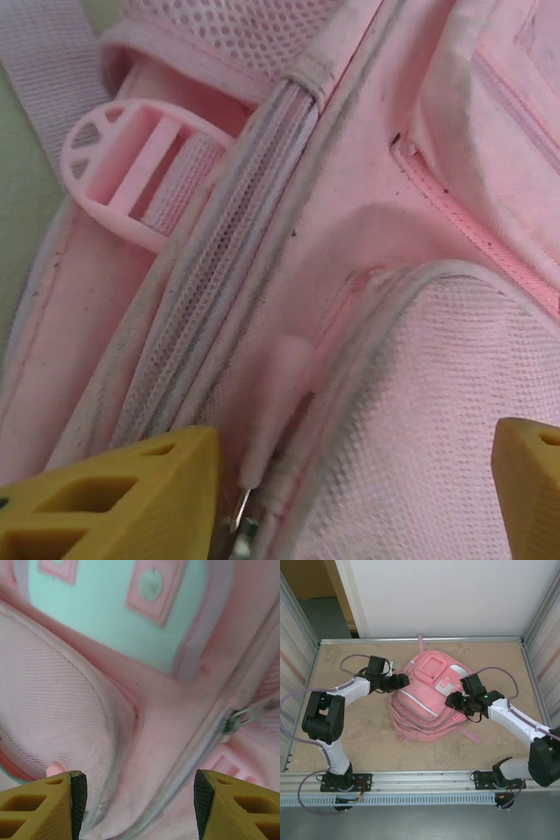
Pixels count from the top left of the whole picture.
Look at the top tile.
What's the along-axis gap between the gripper tips and the student bag near (448,348)? Roughly is fine.
Answer:
Roughly 3 centimetres ahead of the tips.
Are the gripper and the student bag near (448,348) aligned to within 1 centimetre?
Answer:
no
